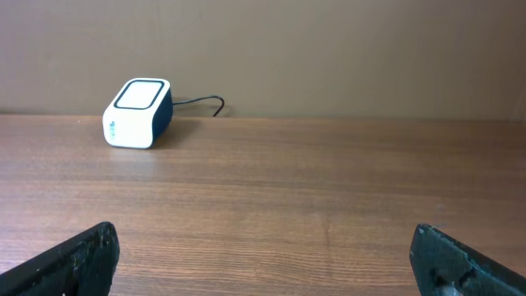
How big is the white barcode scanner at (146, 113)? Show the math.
True span ≈ 11.2 cm
Edges: (104, 113), (172, 113)
Apparent span = 172 - 104 = 68 px
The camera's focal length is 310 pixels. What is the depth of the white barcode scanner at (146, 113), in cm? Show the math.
Depth = focal length · true span / apparent span = 310 · 11.2 / 68 = 51.1 cm
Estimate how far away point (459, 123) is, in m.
0.609
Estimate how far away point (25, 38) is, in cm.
60.1
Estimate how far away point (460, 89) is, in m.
0.604
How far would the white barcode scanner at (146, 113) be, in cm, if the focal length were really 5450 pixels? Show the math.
Depth = focal length · true span / apparent span = 5450 · 11.2 / 68 = 897.6 cm
